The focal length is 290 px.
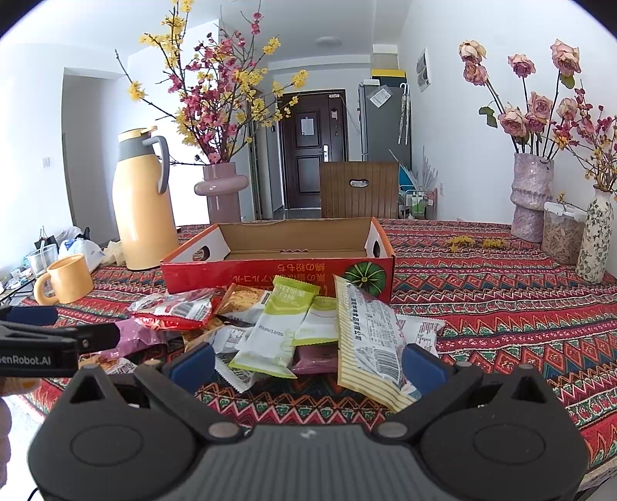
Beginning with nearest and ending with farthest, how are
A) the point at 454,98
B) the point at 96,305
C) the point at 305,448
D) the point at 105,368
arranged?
the point at 305,448 → the point at 105,368 → the point at 96,305 → the point at 454,98

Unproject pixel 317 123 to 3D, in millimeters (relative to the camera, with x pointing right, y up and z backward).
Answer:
(154, 2654, -4409)

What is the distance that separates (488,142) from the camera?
1.038 m

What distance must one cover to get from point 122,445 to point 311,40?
4.503 m

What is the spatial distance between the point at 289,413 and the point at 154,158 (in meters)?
0.571

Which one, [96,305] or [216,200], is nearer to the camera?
[96,305]

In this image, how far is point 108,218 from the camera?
125.10 inches

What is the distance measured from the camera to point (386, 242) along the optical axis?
1.296 ft

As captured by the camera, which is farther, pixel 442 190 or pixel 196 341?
pixel 442 190

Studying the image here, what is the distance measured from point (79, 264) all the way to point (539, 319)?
786mm

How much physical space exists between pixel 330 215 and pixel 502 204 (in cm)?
81.5

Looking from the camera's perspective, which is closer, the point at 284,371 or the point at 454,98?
the point at 284,371

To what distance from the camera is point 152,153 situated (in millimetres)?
518

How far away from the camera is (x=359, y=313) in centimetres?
24.7

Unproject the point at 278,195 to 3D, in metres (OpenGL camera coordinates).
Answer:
(-0.501, 1.367, -4.591)

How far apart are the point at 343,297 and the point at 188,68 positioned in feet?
2.269

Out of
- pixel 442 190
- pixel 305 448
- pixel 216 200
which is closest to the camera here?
pixel 305 448

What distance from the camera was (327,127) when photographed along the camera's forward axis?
4435 millimetres

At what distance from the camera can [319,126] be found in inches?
174.76

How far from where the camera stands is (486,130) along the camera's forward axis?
1.032 meters

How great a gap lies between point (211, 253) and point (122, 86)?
3758 millimetres

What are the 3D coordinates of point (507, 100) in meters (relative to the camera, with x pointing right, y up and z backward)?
(0.799, 0.718, -0.774)

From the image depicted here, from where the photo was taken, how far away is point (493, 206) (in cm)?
109.3
